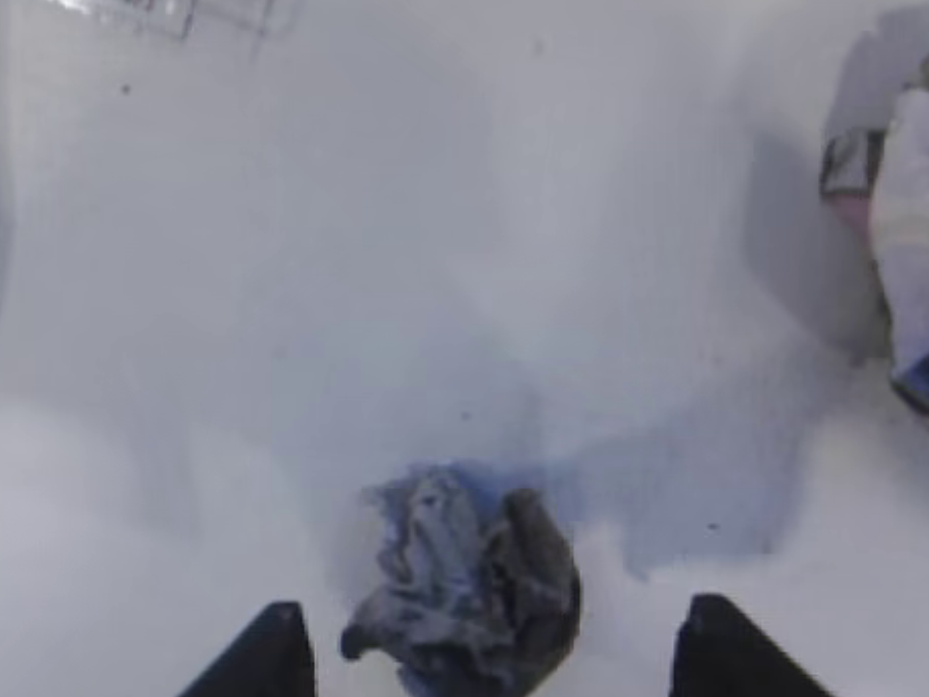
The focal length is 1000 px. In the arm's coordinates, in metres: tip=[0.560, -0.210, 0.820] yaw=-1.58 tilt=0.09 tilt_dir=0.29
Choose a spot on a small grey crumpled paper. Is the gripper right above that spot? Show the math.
Small grey crumpled paper: at (464, 593)
Where the gripper would land: (485, 628)
Offset right in the picture ≈ -0.002 m
Offset up in the picture ≈ 0.004 m
Picture right, in the arm's axes = (cos(yaw), sin(yaw)) = (cos(-1.58), sin(-1.58)) = (-0.009, -1.000)
Picture up, in the arm's axes = (-sin(yaw), cos(yaw)) = (1.000, -0.009)
Move = offset right · picture right + offset up · picture up = -0.002 · (-0.009, -1.000) + 0.004 · (1.000, -0.009) = (0.004, 0.002) m
Goal = tip + move = (0.560, -0.210) + (0.004, 0.002) = (0.564, -0.208) m
Distance to move = √(0.004² + 0.002²) = 0.004 m
Lined up (within 0.02 m)? 0.004 < 0.02, so yes
